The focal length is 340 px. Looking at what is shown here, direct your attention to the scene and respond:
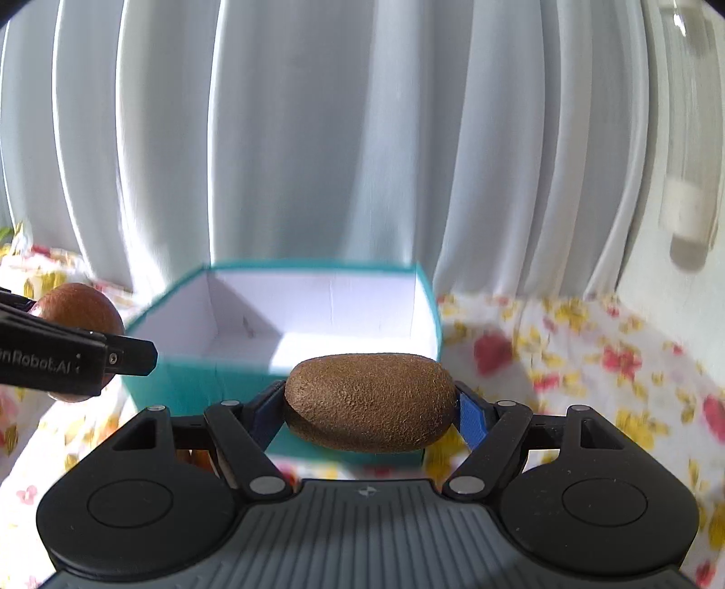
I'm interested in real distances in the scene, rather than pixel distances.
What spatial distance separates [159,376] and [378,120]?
400mm

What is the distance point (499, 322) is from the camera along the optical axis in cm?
48.1

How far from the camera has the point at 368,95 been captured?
0.40m

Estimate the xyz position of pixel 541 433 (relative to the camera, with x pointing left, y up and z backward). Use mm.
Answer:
(-49, -36, -81)

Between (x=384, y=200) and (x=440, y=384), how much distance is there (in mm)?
390

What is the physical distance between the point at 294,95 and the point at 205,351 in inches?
14.46

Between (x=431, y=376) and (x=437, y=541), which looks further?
(x=431, y=376)

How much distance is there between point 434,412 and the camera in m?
0.11

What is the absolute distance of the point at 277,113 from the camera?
0.39 meters

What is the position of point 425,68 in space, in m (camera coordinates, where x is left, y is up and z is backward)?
(-0.077, 0.314, -0.363)

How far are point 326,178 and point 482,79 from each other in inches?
10.53

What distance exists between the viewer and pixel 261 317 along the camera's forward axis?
45.6cm

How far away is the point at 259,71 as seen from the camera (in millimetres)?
352

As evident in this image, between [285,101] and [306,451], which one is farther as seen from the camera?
[285,101]

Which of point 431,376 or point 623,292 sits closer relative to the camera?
point 431,376

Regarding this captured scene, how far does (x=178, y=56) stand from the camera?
32.4 centimetres

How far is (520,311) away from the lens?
511 millimetres

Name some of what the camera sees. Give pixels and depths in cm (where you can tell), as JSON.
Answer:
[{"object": "apple", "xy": [77, 313]}, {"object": "floral cloth", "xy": [589, 363], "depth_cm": 38.6}]
